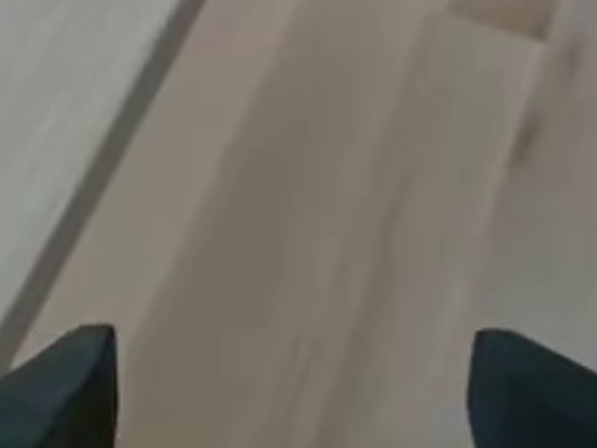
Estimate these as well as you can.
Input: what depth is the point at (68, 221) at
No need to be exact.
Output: 16 cm
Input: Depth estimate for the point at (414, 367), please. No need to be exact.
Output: 30 cm
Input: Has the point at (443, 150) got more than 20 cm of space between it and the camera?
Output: yes
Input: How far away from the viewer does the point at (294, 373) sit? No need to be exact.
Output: 29 cm
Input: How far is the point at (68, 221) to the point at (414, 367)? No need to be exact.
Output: 16 cm
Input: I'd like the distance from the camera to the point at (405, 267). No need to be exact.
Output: 31 cm
